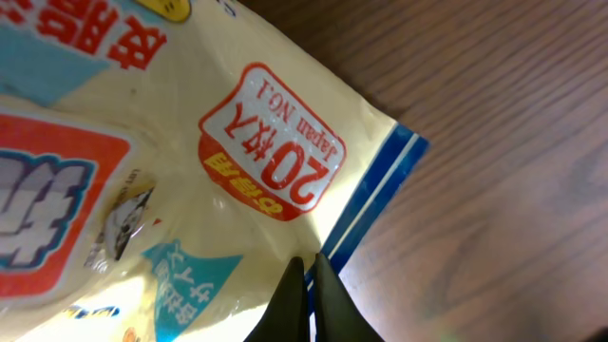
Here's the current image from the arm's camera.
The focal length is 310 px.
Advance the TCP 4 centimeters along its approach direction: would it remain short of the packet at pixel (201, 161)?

No.

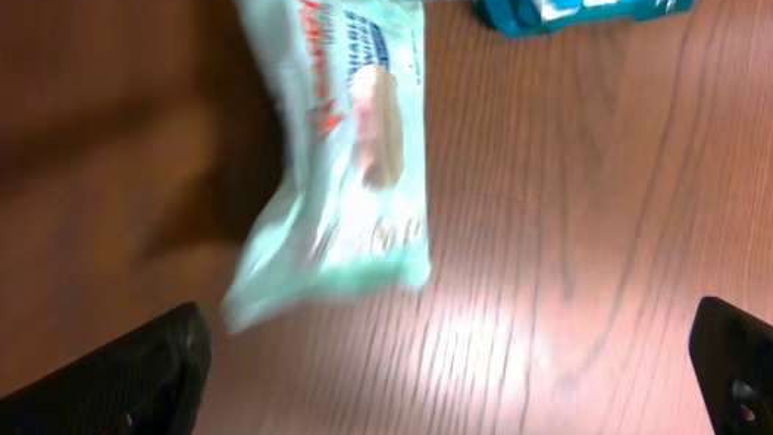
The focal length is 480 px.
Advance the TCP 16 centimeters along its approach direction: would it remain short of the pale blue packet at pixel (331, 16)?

No.

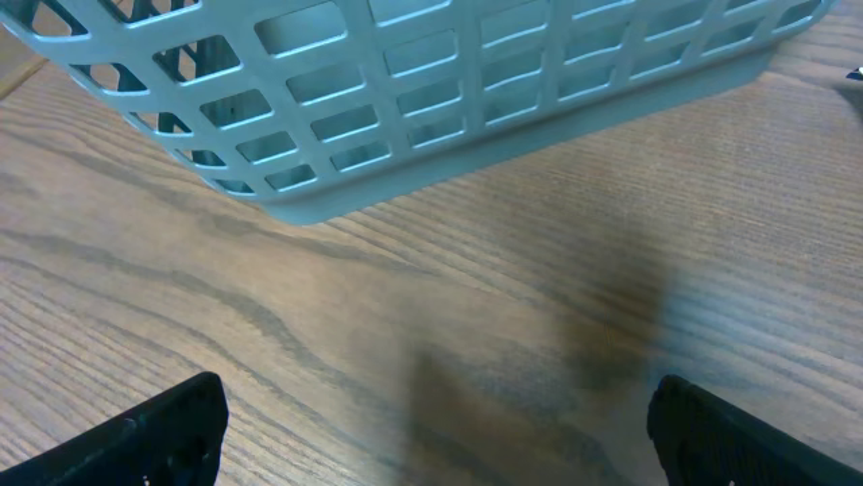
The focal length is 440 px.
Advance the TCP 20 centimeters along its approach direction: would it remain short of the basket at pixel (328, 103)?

No.

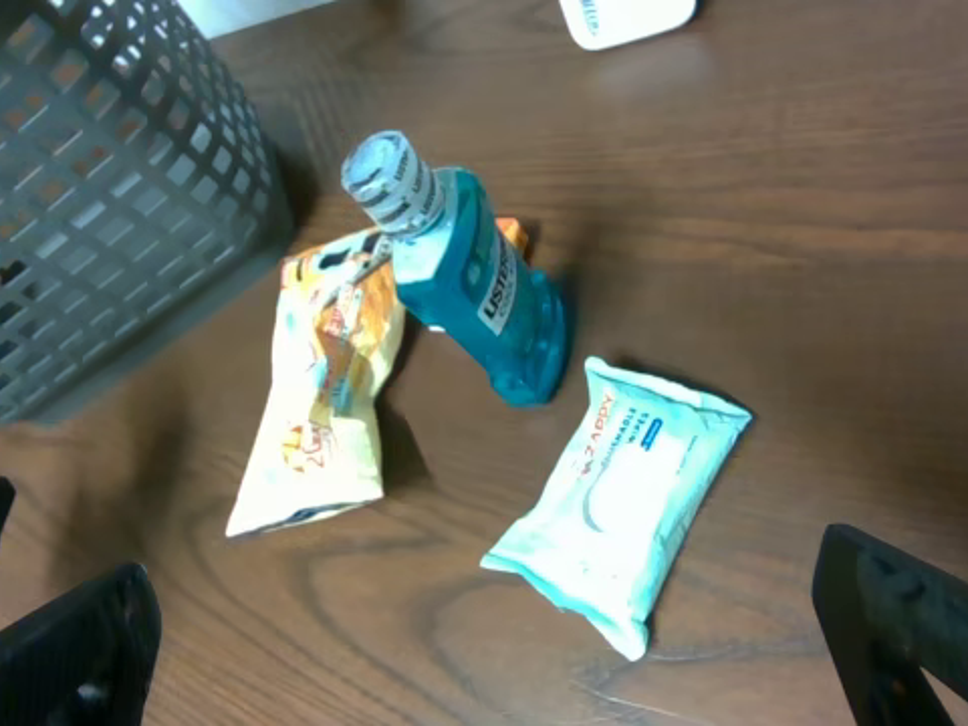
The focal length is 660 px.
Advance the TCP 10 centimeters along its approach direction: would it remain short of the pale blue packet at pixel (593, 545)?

Yes.

